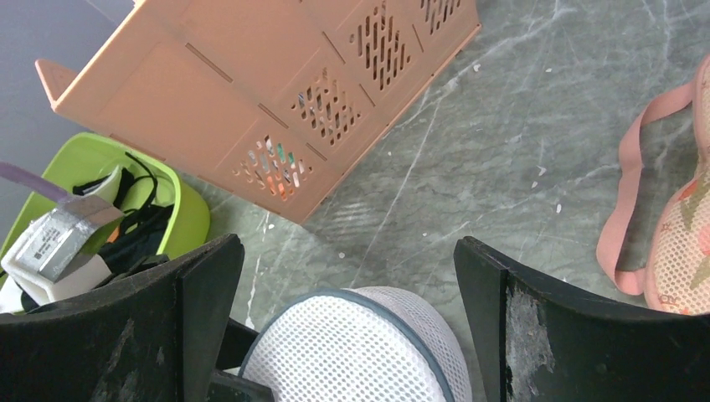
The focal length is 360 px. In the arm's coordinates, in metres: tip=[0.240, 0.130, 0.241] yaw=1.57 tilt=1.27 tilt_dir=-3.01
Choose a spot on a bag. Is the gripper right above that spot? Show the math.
Bag: pixel (671, 280)
Spot straight below the gripper: (455, 299)
Offset right in the image ≈ 0.159 m
Offset up in the image ≈ 0.002 m
Image right, in the arm's axes = (cos(yaw), sin(yaw)) = (cos(1.57), sin(1.57)) = (0.001, 1.000)
Image up, in the arm's axes = (-sin(yaw), cos(yaw)) = (-1.000, 0.001)
Move = offset right × image right + offset up × image up = 0.159 × (0.001, 1.000) + 0.002 × (-1.000, 0.001) = (-0.002, 0.159) m
New position = tip + move = (0.240, 0.130) + (-0.002, 0.159) = (0.238, 0.289) m
Length of the move = √((-0.002)² + 0.159²) = 0.159 m
Lined up (within 0.02 m)? 0.159 ≥ 0.02, so no
